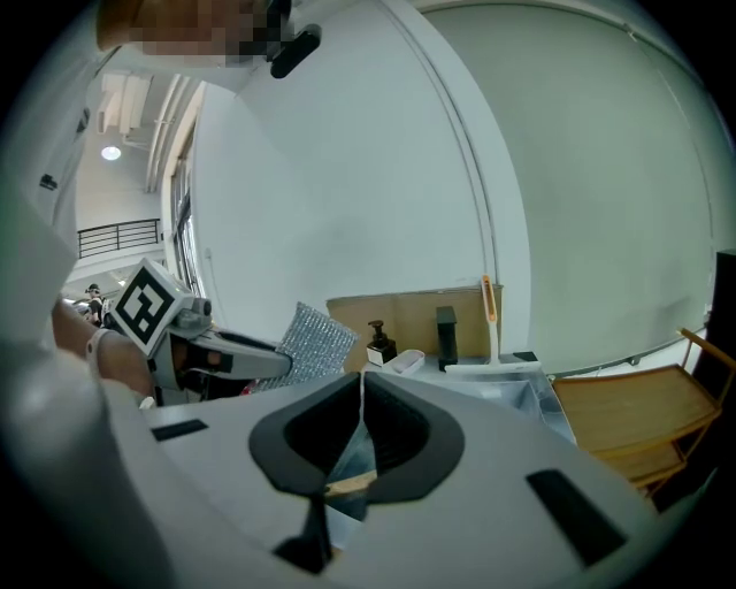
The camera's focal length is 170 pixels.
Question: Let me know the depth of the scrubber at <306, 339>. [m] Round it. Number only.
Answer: 0.20

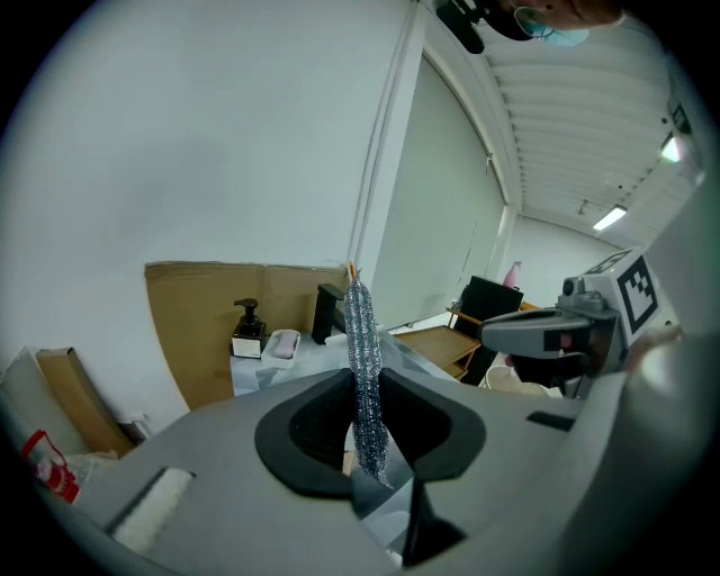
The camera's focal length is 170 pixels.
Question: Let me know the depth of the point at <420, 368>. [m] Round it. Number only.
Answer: 0.46

